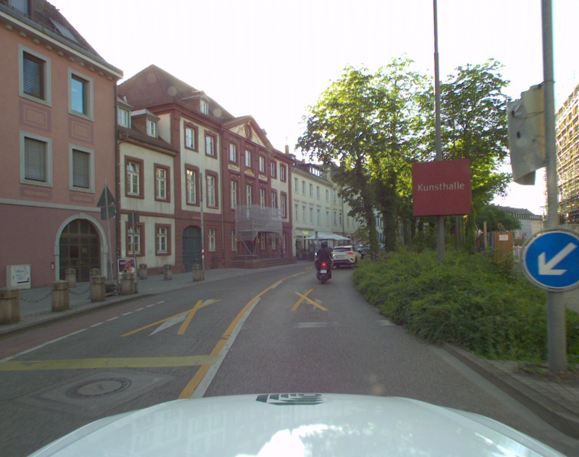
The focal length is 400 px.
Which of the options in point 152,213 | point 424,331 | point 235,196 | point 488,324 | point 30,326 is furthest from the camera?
point 235,196

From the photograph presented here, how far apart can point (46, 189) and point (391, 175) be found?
18.7m

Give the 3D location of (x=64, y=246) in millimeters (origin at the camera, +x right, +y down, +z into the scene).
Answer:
(-10578, 843, 18612)

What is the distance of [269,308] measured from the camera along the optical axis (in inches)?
379

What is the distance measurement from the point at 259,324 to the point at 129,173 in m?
18.1

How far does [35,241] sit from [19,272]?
162 centimetres

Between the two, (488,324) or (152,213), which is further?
(152,213)

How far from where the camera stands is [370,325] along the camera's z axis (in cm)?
726

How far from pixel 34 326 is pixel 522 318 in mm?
8999

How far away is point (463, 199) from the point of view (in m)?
10.5

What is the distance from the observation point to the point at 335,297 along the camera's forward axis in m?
11.5

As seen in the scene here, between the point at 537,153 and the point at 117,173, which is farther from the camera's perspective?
the point at 117,173

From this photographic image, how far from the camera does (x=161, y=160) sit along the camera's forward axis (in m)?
25.2

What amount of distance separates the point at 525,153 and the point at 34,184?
2288 centimetres

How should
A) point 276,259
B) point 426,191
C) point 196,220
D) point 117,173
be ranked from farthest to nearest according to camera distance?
point 276,259, point 196,220, point 117,173, point 426,191

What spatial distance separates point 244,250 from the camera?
111ft

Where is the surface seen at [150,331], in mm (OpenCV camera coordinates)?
(-2638, 1927, 7470)

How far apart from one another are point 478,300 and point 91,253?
750 inches

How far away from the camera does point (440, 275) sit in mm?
7448

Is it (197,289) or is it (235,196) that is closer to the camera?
(197,289)

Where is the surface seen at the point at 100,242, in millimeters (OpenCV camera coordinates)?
(-9711, 715, 20348)

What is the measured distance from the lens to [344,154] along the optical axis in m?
18.0

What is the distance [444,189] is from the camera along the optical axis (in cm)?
1056
